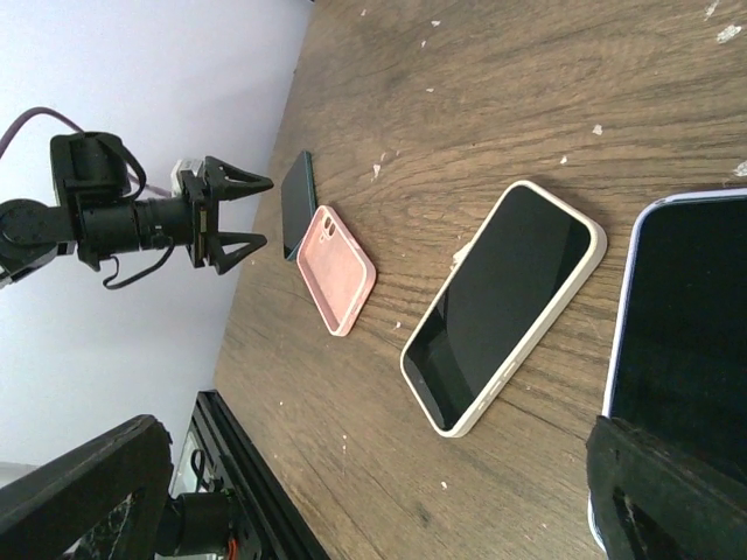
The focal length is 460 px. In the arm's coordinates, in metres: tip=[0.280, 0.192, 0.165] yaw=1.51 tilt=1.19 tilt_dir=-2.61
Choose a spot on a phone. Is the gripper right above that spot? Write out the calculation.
Phone: at (535, 247)
Where the gripper would land: (699, 469)
Gap right in the picture: about -0.044 m
Gap up in the picture: about 0.113 m
Picture right, in the arm's axes = (cos(yaw), sin(yaw)) = (cos(1.51), sin(1.51)) = (0.061, 0.998)
Picture up, in the arm's axes = (-sin(yaw), cos(yaw)) = (-0.998, 0.061)
Move = gap right * picture right + gap up * picture up = -0.044 * (0.061, 0.998) + 0.113 * (-0.998, 0.061) = (-0.115, -0.037) m
New position = tip + move = (0.280, 0.192) + (-0.115, -0.037) = (0.165, 0.155) m
Length of the move = sqrt((-0.115)^2 + (-0.037)^2) = 0.121 m
Lined up (within 0.02 m)? 0.121 >= 0.02, so no
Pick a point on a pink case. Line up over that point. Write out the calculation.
Pink case: at (339, 273)
Where the gripper would land: (699, 469)
Gap right in the picture: about -0.265 m
Gap up in the picture: about 0.187 m
Picture right, in the arm's axes = (cos(yaw), sin(yaw)) = (cos(1.51), sin(1.51)) = (0.061, 0.998)
Picture up, in the arm's axes = (-sin(yaw), cos(yaw)) = (-0.998, 0.061)
Move = gap right * picture right + gap up * picture up = -0.265 * (0.061, 0.998) + 0.187 * (-0.998, 0.061) = (-0.203, -0.253) m
New position = tip + move = (0.280, 0.192) + (-0.203, -0.253) = (0.077, -0.061) m
Length of the move = sqrt((-0.203)^2 + (-0.253)^2) = 0.324 m
Lined up before moving (within 0.02 m)? 0.324 >= 0.02, so no
